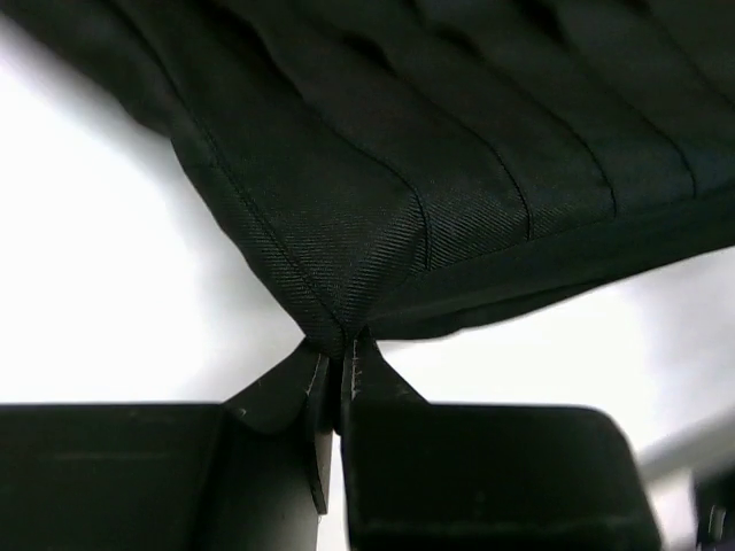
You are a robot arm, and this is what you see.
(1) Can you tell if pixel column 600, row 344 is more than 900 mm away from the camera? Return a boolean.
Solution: False
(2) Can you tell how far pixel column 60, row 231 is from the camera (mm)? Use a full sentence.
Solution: The camera depth at pixel column 60, row 231 is 268 mm.
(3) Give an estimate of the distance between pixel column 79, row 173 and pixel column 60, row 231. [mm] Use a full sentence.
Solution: The estimated distance from pixel column 60, row 231 to pixel column 79, row 173 is 36 mm.
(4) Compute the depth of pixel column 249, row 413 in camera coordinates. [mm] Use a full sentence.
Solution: Seen from the camera, pixel column 249, row 413 lies at a depth of 74 mm.
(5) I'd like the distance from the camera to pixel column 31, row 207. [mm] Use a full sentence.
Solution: Pixel column 31, row 207 has a depth from the camera of 263 mm.
